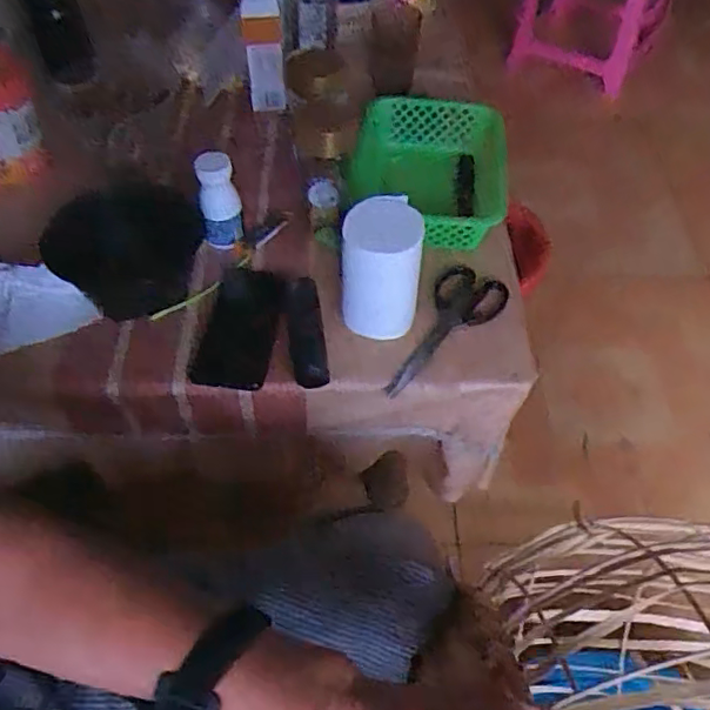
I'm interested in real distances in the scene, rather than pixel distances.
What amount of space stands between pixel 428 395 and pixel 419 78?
1.25 metres

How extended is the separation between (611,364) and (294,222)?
0.71 m

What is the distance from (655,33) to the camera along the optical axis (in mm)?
1751

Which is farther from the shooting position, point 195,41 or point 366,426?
point 195,41

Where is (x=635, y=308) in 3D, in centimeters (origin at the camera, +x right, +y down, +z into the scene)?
(55.6, -9.2, 131.3)

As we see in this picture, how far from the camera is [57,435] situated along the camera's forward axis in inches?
29.07

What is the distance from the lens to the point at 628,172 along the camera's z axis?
1.63 meters

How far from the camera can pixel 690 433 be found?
3.701ft

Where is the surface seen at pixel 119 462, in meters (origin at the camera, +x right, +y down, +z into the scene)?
(-0.271, 0.124, 0.762)

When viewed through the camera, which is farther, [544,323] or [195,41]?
[544,323]

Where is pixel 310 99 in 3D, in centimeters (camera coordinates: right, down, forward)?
(-5.6, -32.2, 83.3)

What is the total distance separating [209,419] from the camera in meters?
0.74

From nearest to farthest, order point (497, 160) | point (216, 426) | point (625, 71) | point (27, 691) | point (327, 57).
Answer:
point (27, 691) → point (216, 426) → point (327, 57) → point (497, 160) → point (625, 71)

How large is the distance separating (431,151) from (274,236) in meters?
0.29

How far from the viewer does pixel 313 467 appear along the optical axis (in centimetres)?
77.7

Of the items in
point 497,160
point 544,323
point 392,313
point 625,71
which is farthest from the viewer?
point 625,71

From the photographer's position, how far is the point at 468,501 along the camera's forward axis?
107.4 centimetres

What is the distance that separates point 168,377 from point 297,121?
392mm

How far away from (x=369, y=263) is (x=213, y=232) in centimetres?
24.0

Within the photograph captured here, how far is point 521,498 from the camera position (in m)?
1.10

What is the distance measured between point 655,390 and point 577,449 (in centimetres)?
19.1

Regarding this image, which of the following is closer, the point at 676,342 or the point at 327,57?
the point at 327,57

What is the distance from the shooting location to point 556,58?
171.4 centimetres
